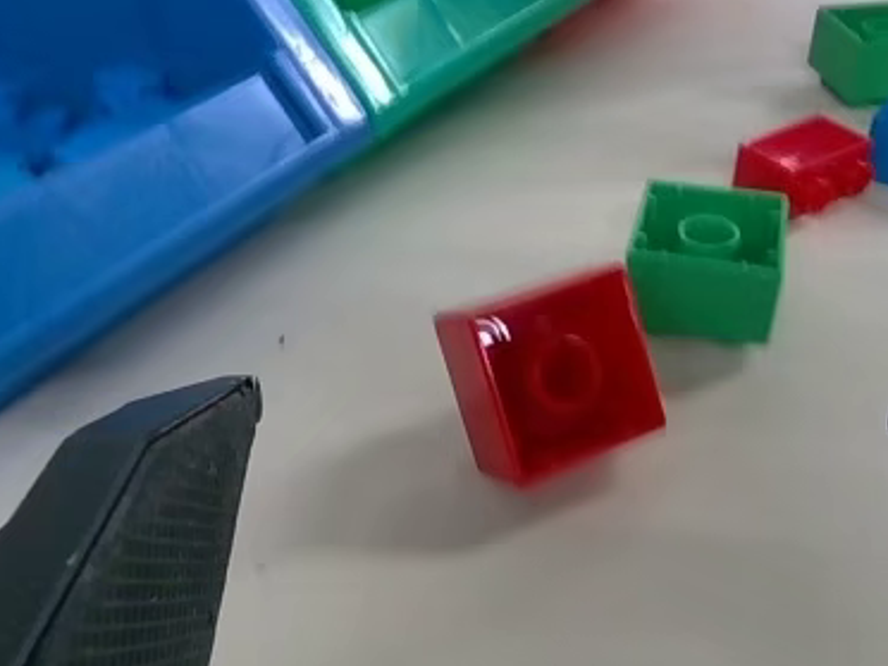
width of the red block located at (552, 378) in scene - 3.6cm
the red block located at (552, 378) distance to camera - 17.0cm
